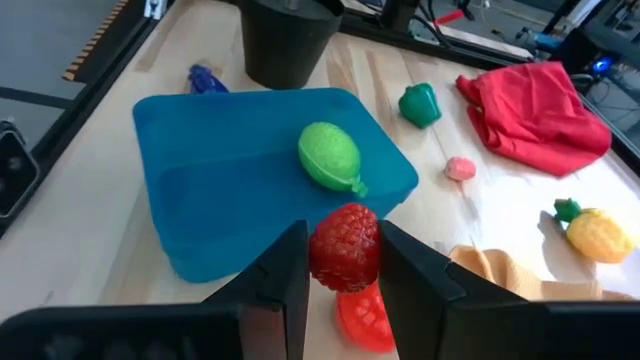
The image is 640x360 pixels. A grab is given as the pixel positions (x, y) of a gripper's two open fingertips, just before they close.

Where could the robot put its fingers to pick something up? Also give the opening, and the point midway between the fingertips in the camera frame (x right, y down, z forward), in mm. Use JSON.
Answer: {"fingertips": [[429, 165], [485, 181]], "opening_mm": 69, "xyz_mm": [158, -7, 367]}

